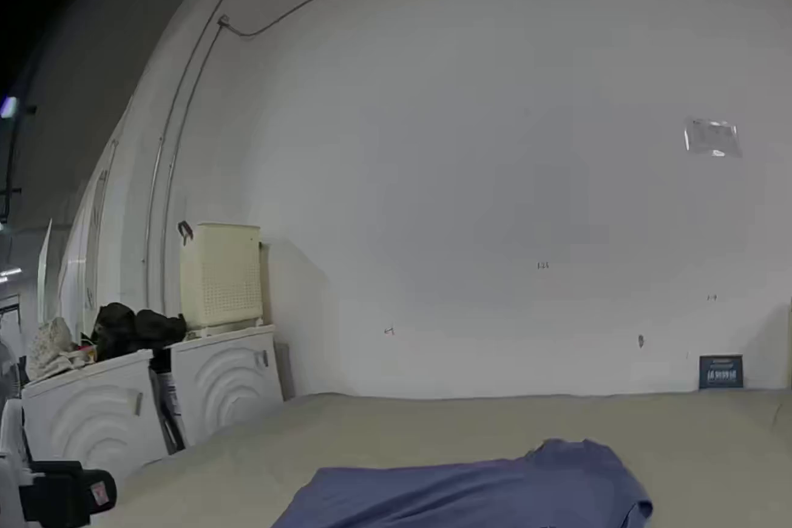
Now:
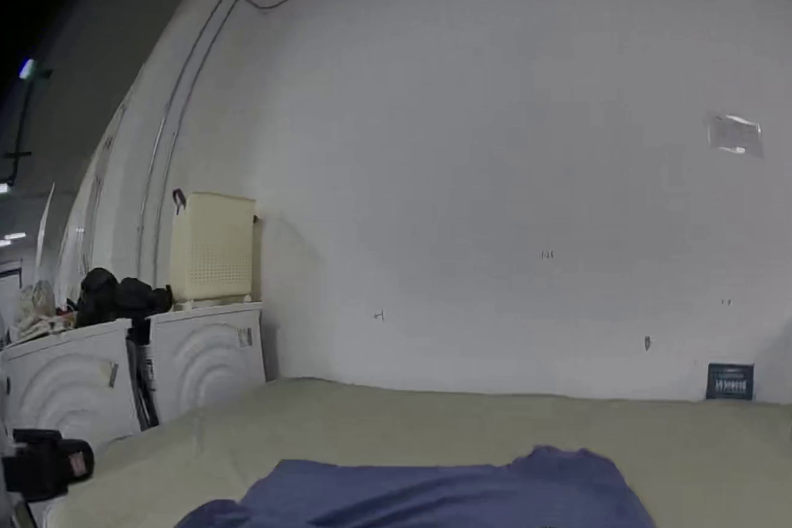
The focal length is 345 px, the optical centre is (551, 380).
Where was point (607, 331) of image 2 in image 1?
[603, 332]
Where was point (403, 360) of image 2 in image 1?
[414, 370]
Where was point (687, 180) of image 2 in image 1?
[669, 185]
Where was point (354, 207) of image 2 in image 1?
[357, 229]
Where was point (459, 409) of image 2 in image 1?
[472, 413]
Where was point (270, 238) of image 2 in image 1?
[276, 263]
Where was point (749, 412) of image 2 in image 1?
[739, 398]
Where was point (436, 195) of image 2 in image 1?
[435, 214]
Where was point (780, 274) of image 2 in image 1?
[762, 267]
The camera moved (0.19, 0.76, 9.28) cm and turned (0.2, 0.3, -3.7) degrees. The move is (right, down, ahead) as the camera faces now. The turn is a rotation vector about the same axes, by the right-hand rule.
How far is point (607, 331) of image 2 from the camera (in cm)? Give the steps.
Same point in image 1: (603, 332)
Lens distortion: small
Without the rotation = (603, 332) rotated by (-0.2, -0.3, 3.7) degrees = (604, 337)
Parallax in y = 337 - 331 = 6 px, too small to triangulate
Estimated depth ~ 111.8 cm
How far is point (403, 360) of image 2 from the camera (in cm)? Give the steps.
Same point in image 1: (414, 370)
Lens distortion: too large to triangulate
Estimated depth ~ 120.8 cm
